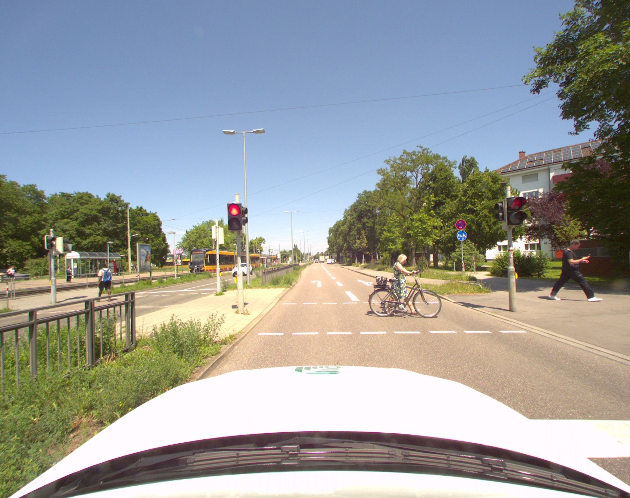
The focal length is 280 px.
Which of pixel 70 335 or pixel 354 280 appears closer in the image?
pixel 70 335

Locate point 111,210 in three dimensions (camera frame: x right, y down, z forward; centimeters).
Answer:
(-3771, -703, 5264)

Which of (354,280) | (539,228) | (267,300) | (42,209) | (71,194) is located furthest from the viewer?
(42,209)

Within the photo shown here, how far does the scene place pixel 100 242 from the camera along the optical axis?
50.3m

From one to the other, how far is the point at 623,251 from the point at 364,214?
5262 centimetres

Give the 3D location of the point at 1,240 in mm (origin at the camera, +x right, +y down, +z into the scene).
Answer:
(-64680, -1705, 58477)

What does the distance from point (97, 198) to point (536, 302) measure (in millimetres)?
70049

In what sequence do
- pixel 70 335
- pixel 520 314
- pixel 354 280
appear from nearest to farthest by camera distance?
pixel 70 335 < pixel 520 314 < pixel 354 280

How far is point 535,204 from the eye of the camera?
101 feet

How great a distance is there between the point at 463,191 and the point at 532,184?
73.6 ft

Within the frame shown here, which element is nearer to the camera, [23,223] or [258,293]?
[258,293]

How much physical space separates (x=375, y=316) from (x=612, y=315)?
17.4 feet

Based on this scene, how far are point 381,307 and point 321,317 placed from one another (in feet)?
5.46

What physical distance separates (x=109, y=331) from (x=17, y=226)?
82.5 metres

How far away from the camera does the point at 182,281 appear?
2314 centimetres

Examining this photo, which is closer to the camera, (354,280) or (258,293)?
(258,293)

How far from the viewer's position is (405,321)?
6.74 metres

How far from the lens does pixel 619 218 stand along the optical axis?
1109cm

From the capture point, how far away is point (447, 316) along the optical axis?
728 cm

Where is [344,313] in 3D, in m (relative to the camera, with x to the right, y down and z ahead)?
(0.82, 1.77, 7.79)

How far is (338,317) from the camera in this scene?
7203 mm

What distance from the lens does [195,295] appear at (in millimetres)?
14019

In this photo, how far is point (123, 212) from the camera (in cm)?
5526
